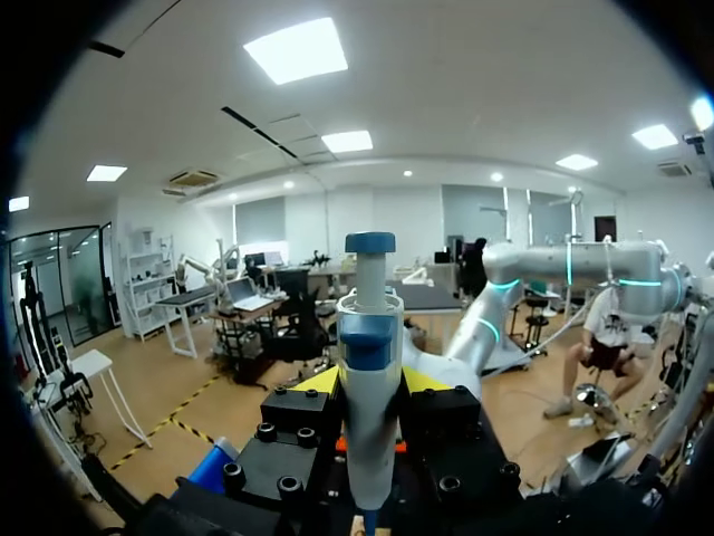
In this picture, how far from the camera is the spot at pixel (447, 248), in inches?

199.7 inches

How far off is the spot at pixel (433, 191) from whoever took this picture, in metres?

4.950 metres

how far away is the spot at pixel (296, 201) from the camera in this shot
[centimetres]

526.6 centimetres

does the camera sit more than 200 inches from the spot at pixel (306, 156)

no

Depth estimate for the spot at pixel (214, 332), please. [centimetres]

309.6 centimetres

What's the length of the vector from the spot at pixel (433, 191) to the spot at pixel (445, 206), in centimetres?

43.0 centimetres

